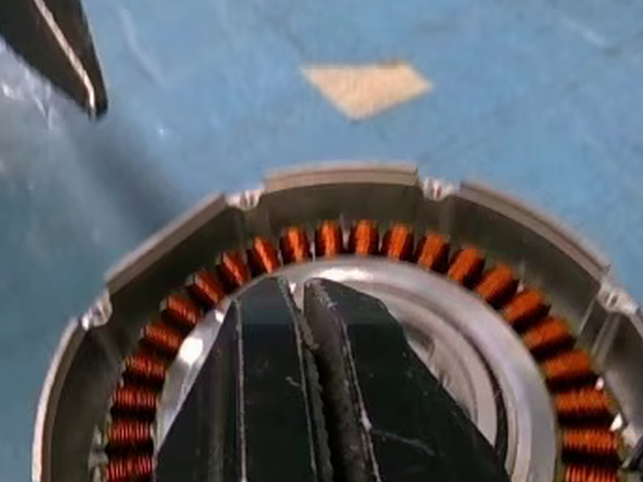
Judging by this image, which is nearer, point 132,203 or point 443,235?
point 443,235

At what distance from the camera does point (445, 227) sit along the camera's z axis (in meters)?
0.137

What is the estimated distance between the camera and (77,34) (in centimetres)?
11.8

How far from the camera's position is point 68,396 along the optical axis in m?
0.118

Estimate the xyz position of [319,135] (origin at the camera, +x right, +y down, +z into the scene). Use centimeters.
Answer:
(-0.1, -2.6, 18.7)

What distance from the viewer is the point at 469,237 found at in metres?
0.137

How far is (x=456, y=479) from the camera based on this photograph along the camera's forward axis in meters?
0.063

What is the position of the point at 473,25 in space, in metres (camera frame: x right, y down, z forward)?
(0.041, -0.059, 0.209)

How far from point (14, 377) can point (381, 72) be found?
0.393ft

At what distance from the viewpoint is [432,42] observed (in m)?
0.206

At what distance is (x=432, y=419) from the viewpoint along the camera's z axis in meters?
0.069

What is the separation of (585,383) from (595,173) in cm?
6.8

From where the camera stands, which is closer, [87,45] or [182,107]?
[87,45]

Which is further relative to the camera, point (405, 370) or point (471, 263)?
point (471, 263)

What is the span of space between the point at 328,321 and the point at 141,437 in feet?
0.185

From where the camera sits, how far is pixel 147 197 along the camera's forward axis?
178 mm

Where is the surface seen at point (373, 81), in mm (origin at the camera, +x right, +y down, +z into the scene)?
(13, -42, 197)

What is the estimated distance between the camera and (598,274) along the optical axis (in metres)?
0.129

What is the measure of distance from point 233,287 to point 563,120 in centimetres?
9.7

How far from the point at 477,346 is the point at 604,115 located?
0.283 feet

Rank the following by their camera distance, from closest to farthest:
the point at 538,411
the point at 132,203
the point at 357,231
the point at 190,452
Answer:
the point at 190,452 < the point at 538,411 < the point at 357,231 < the point at 132,203

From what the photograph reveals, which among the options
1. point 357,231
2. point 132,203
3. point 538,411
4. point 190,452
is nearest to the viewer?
point 190,452

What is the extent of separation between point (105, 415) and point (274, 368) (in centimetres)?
5.9
